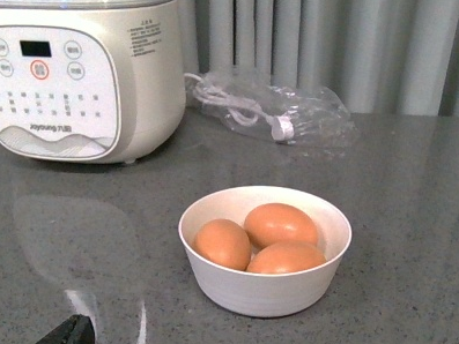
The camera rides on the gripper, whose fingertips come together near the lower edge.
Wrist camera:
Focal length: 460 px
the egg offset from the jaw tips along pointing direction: 0.221 m.
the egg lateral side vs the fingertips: Right.
